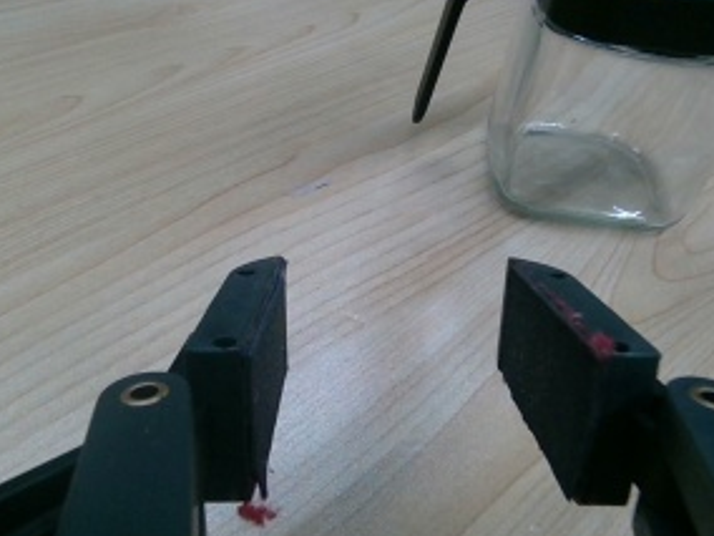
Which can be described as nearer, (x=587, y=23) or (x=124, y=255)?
(x=587, y=23)

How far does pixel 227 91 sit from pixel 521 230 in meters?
0.146

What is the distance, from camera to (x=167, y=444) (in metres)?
0.058

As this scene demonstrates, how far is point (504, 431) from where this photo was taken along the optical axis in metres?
0.142

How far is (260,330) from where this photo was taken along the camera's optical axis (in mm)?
78

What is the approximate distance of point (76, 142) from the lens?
213 mm

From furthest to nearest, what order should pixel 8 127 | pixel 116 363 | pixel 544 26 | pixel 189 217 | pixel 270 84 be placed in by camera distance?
pixel 270 84 → pixel 8 127 → pixel 189 217 → pixel 544 26 → pixel 116 363

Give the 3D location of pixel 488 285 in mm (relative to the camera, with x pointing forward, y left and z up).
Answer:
(178, -43, -6)

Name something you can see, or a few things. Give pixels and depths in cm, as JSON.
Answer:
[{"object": "jar", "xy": [612, 132], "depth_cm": 17.6}]

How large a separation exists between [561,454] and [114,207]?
0.166 metres

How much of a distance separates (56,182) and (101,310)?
6.8cm

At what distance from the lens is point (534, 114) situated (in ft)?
0.592

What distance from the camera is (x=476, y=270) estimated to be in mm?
183

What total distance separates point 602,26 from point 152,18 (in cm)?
24.2

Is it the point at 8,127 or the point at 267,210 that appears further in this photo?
the point at 8,127

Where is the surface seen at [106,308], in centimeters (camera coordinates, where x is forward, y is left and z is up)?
(15.8, 7.4, -1.2)

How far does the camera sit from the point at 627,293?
181mm

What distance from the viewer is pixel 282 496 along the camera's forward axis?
0.409 ft
